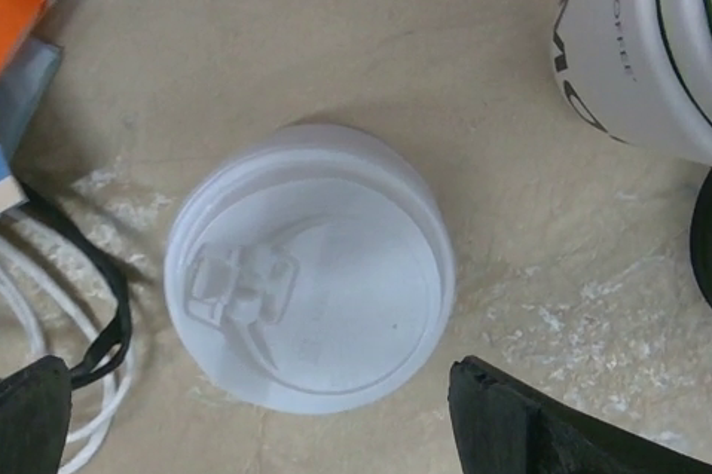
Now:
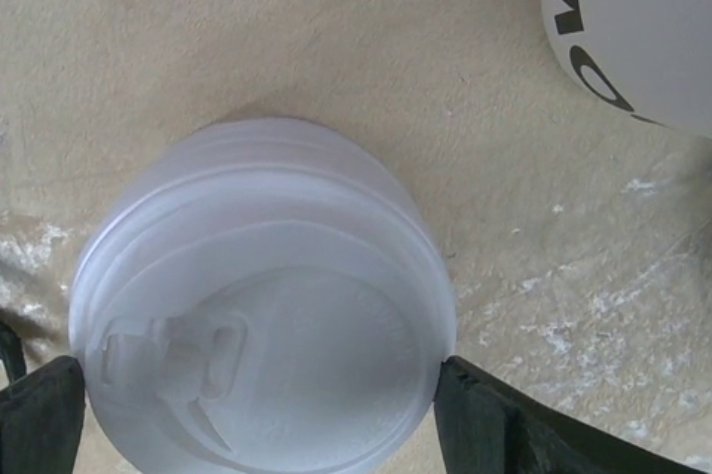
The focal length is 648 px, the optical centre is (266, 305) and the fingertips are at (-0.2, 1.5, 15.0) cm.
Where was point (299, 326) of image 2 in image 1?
[339, 268]
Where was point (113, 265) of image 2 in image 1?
[203, 212]
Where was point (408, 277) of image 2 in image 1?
[422, 234]
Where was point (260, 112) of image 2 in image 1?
[326, 118]
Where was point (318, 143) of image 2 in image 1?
[367, 142]
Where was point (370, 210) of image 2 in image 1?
[398, 184]
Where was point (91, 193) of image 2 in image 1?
[192, 172]
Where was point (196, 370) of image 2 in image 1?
[257, 297]
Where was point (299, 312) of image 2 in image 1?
[340, 258]
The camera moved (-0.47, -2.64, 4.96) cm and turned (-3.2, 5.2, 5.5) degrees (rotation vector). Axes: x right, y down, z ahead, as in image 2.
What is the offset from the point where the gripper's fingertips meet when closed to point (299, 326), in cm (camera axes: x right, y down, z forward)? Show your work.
In image 1: (339, 268)
Lens distortion: small
Corrected for the turn = (339, 268) rotated by (3.2, -5.2, -5.5) degrees = (275, 228)
Shift in y = 228 − 326 = -98 px
Pixels from centre = 228 − 305 = -77 px
Depth = (focal length × move down − pixels from centre × move ahead) / shift = (648 × (-2.64) − (-77) × 4.96) / (-98) = (-1710.72 − (-381.92)) / (-98) = -1328.8 / (-98) = 13.6 cm
Right of the camera = (x − centre x) × depth / focal length = (299 − 266) × 13.6 / 648 = 0.7 cm
Down from the camera = (y − centre y) × depth / focal length = (326 − 305) × 13.6 / 648 = 0.4 cm
Offset = (right, down, depth) − fingertips = (0.7, 0.4, 13.6) − (-0.2, 1.5, 15.0) = (0.9, -1.1, -1.4) cm
Would the fingertips close on that exact spot? maybe
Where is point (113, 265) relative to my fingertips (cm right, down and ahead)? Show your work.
In image 1: (203, 212)
Lens distortion: small
Corrected for the turn = (203, 212) rotated by (3.2, -5.2, -5.5) degrees = (131, 183)
Shift in y = 183 − 265 = -82 px
Pixels from centre = 183 − 305 = -122 px
Depth = (focal length × move down − pixels from centre × move ahead) / shift = (648 × (-2.64) − (-122) × 4.96) / (-82) = (-1710.72 − (-605.12)) / (-82) = -1105.6 / (-82) = 13.5 cm
Right of the camera = (x − centre x) × depth / focal length = (113 − 266) × 13.5 / 648 = -3.2 cm
Down from the camera = (y − centre y) × depth / focal length = (265 − 305) × 13.5 / 648 = -0.8 cm
Offset = (right, down, depth) − fingertips = (-3.2, -0.8, 13.5) − (-0.2, 1.5, 15.0) = (-3.0, -2.3, -1.5) cm
Would the fingertips close on that exact spot? no
